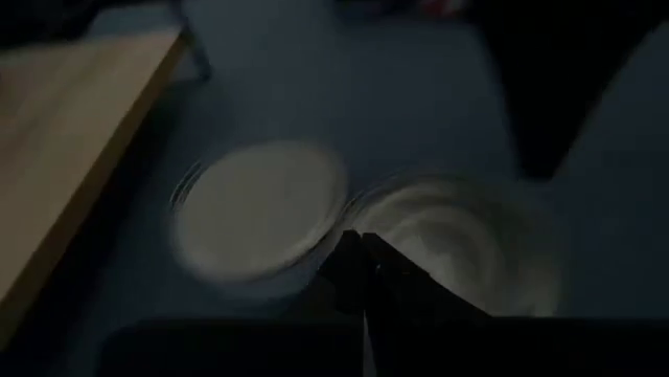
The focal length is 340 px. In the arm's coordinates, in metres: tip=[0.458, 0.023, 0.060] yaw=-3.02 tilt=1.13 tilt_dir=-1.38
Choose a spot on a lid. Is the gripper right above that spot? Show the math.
Lid: pixel (258, 211)
Where the gripper would land: (378, 319)
Error right in the picture ≈ -0.049 m
Error up in the picture ≈ 0.036 m
Picture right, in the arm's axes = (cos(yaw), sin(yaw)) = (cos(-3.02), sin(-3.02)) = (-0.993, -0.121)
Picture up, in the arm's axes = (-sin(yaw), cos(yaw)) = (0.121, -0.993)
Move = error right · picture right + error up · picture up = -0.049 · (-0.993, -0.121) + 0.036 · (0.121, -0.993) = (0.053, -0.030) m
Goal = tip + move = (0.458, 0.023) + (0.053, -0.030) = (0.511, -0.007) m
Distance to move = √(0.053² + (-0.030)²) = 0.061 m
Lined up (within 0.02 m)? 0.061 ≥ 0.02, so no
